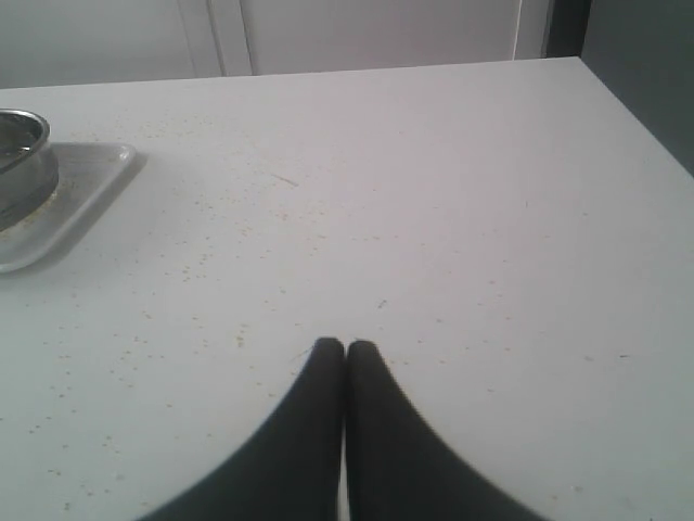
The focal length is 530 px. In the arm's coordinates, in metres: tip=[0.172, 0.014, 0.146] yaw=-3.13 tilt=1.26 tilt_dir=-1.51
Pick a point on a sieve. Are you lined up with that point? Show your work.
Sieve: at (23, 163)
Spot straight below the gripper: below the picture
Error right in the picture ≈ -0.272 m
Error up in the picture ≈ 0.302 m
Picture right, in the arm's axes = (cos(yaw), sin(yaw)) = (cos(-3.13), sin(-3.13)) = (-1.000, -0.012)
Picture up, in the arm's axes = (-sin(yaw), cos(yaw)) = (0.012, -1.000)
Move = error right * picture right + error up * picture up = -0.272 * (-1.000, -0.012) + 0.302 * (0.012, -1.000) = (0.276, -0.299) m
Goal = tip + move = (0.172, 0.014) + (0.276, -0.299) = (0.448, -0.285) m
Distance to move = sqrt(0.276^2 + (-0.299)^2) = 0.407 m
Lined up (within 0.02 m)? 0.407 >= 0.02, so no
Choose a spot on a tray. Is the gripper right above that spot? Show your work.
Tray: at (75, 202)
Spot straight below the gripper: below the picture
Error right in the picture ≈ -0.253 m
Error up in the picture ≈ 0.313 m
Picture right, in the arm's axes = (cos(yaw), sin(yaw)) = (cos(-3.13), sin(-3.13)) = (-1.000, -0.012)
Picture up, in the arm's axes = (-sin(yaw), cos(yaw)) = (0.012, -1.000)
Move = error right * picture right + error up * picture up = -0.253 * (-1.000, -0.012) + 0.313 * (0.012, -1.000) = (0.257, -0.310) m
Goal = tip + move = (0.172, 0.014) + (0.257, -0.310) = (0.429, -0.296) m
Distance to move = sqrt(0.257^2 + (-0.310)^2) = 0.403 m
Lined up (within 0.02 m)? 0.403 >= 0.02, so no
